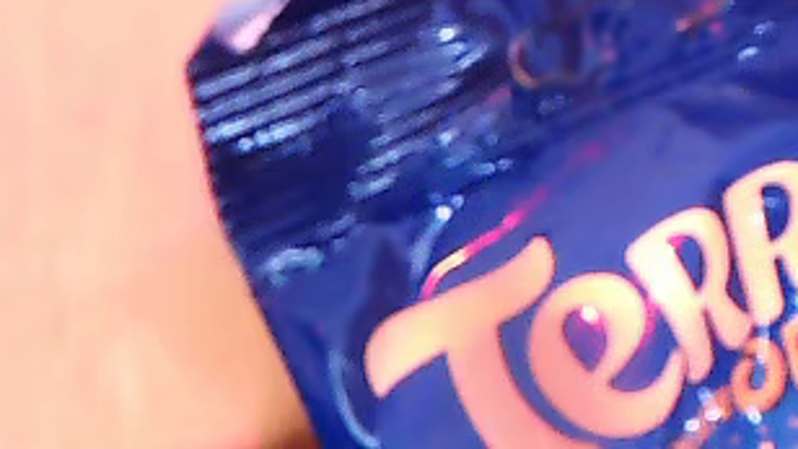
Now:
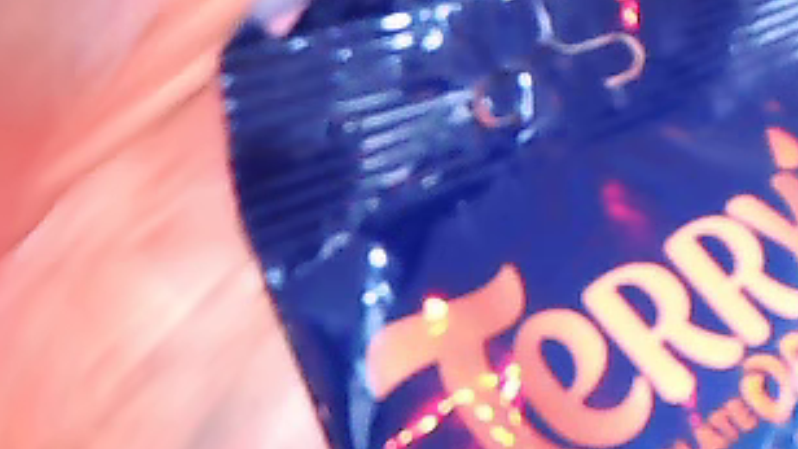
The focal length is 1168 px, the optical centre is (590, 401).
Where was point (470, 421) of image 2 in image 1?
moved
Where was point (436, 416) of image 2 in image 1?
moved
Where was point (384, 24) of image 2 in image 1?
moved
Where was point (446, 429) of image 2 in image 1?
moved
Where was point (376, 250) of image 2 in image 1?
moved
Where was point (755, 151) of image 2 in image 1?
moved
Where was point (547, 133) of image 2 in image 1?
moved
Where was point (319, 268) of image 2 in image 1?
moved
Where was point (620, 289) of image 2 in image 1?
moved
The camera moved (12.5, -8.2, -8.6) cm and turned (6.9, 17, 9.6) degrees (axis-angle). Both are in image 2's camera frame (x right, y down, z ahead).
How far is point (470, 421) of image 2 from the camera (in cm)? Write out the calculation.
In image 1: it moved, so can't triangulate
Depth ≈ 11.6 cm
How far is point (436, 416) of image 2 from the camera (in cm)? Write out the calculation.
In image 1: it moved, so can't triangulate
Depth ≈ 11.5 cm
